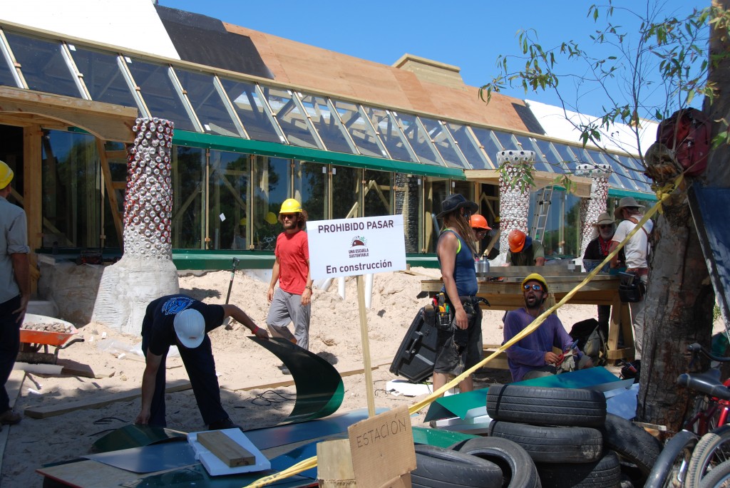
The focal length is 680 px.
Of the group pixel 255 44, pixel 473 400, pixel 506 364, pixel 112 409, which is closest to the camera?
pixel 473 400

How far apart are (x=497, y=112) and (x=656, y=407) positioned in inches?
777

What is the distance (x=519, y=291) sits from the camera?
7.05 metres

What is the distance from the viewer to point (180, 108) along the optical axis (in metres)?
12.3

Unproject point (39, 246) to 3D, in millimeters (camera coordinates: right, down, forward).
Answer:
(-4933, 32, 10305)

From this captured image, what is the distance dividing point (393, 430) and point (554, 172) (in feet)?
50.6

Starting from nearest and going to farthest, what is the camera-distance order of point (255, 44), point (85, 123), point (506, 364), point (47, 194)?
point (506, 364), point (85, 123), point (47, 194), point (255, 44)

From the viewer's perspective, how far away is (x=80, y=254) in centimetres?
1030

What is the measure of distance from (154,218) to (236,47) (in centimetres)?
933

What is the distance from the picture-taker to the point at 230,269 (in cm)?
1232

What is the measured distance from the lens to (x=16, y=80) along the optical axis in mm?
9805

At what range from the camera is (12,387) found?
6.25 meters

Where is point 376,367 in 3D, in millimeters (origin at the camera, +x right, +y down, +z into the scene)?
(145, 1527, 8367)

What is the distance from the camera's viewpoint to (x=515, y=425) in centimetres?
380

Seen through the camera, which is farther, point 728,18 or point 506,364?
point 506,364

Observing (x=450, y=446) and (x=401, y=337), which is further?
(x=401, y=337)

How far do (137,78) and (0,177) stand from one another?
7.21 metres

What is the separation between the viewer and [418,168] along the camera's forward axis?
51.8ft

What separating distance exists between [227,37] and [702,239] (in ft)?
50.9

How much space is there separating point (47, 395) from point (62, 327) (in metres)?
1.30

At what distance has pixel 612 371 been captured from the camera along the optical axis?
7.71 meters

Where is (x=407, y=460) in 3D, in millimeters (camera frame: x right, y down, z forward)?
(188, 959, 3008)

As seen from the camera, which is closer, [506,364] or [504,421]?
[504,421]
